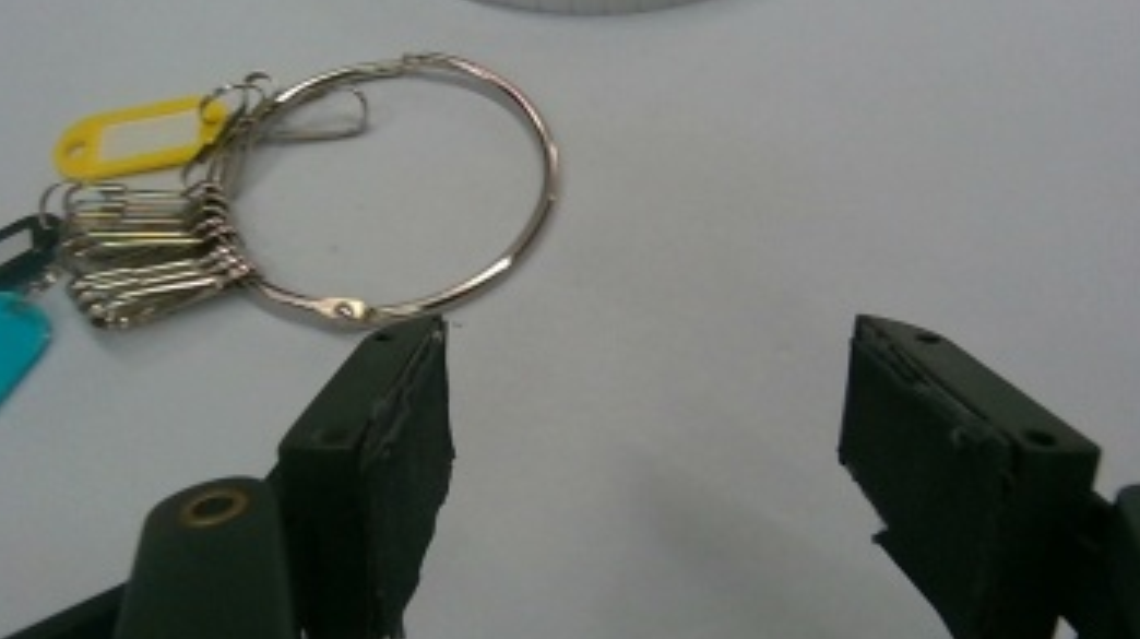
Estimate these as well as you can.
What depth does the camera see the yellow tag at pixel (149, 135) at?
194 mm.

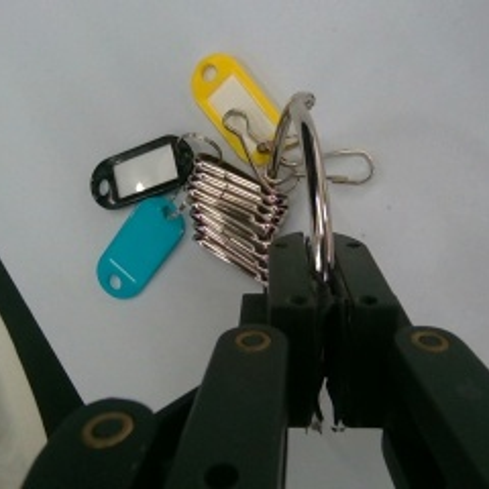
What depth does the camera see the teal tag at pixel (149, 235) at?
175 mm.

